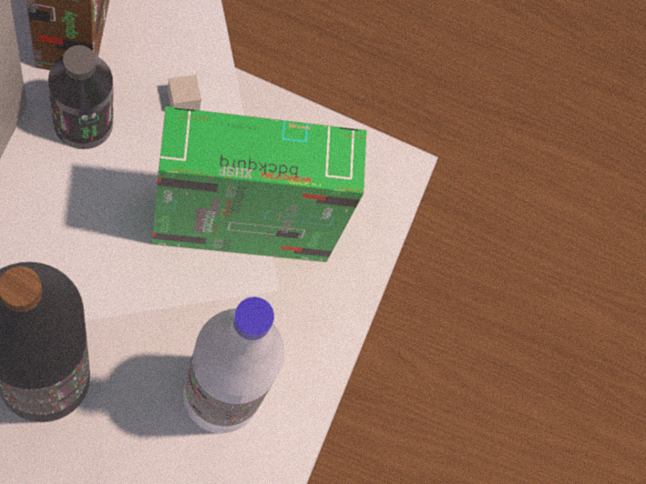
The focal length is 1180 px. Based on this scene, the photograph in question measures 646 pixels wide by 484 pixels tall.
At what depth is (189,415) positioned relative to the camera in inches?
45.53

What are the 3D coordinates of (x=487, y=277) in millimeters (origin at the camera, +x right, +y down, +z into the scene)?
(319, 68, 2281)

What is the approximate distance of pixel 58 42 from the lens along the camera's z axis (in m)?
1.193

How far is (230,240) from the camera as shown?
118.7 centimetres

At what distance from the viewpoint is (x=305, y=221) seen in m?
1.123

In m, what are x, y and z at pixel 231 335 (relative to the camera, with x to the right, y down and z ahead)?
(-0.071, 0.073, 0.924)

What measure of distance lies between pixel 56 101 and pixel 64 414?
0.302 metres

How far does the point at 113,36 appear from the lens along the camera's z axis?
50.38 inches

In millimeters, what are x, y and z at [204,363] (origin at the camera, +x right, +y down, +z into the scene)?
(-98, 101, 980)

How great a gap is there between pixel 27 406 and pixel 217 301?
22.9cm

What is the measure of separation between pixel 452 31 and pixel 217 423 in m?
1.509

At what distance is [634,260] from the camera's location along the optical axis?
234.3 cm

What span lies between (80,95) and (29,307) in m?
0.324

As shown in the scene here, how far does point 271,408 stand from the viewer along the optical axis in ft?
3.862

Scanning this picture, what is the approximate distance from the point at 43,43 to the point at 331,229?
35.2cm

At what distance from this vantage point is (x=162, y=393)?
1.164 meters

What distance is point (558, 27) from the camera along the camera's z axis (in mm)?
2490

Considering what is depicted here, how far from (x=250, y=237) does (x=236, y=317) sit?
293mm
